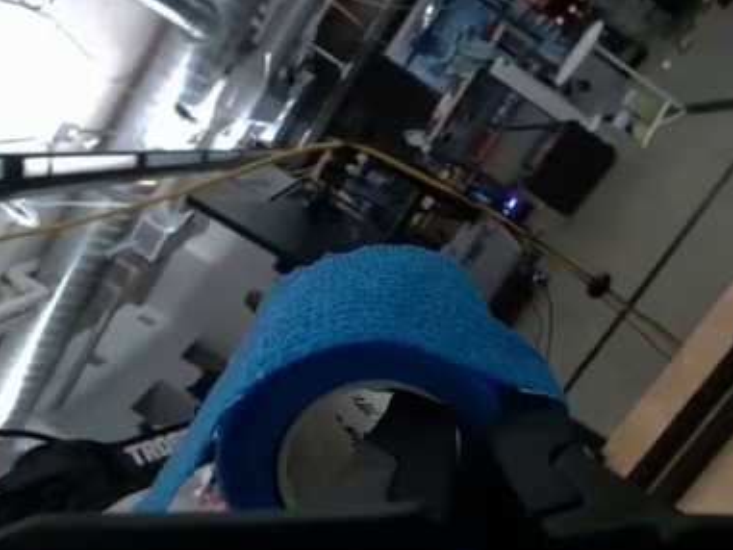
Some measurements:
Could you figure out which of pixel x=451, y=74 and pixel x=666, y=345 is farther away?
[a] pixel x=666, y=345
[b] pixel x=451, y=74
[b]
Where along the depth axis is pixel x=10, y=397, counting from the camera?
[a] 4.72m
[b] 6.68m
[a]
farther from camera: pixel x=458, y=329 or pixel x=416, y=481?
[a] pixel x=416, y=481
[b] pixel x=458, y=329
[b]
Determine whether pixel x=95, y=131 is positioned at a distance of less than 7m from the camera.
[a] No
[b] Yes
[b]
